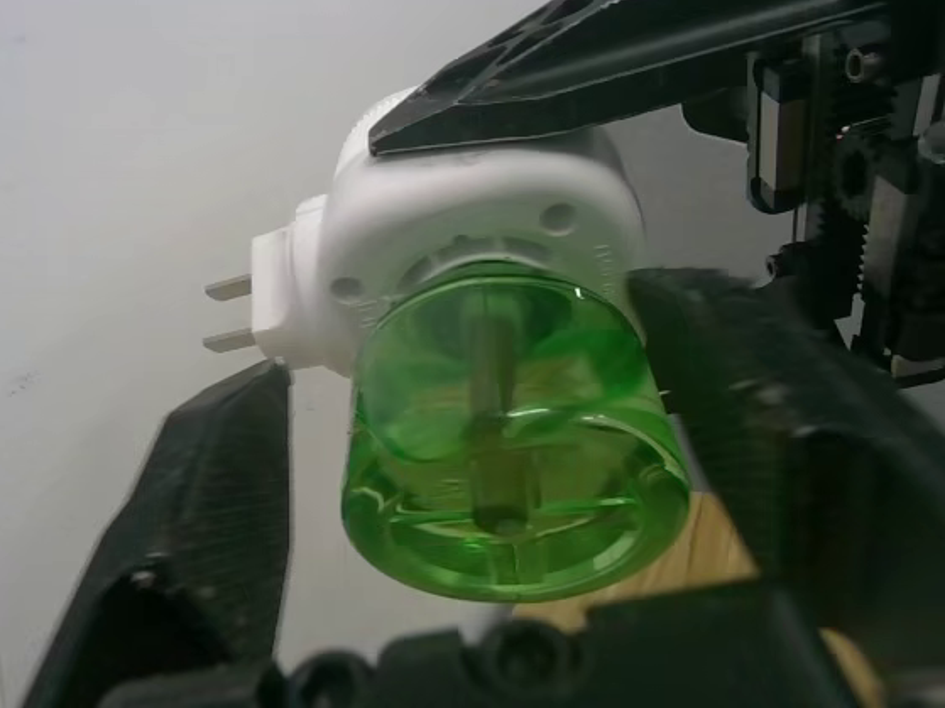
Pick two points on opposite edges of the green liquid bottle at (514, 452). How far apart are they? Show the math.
Actual size ~ 5.4 cm
Opposite edges: (514, 266), (514, 600)
Size in the image = 600 - 266 = 334 px
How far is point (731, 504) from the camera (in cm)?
8.0
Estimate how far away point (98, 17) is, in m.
0.201
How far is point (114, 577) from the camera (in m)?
0.063
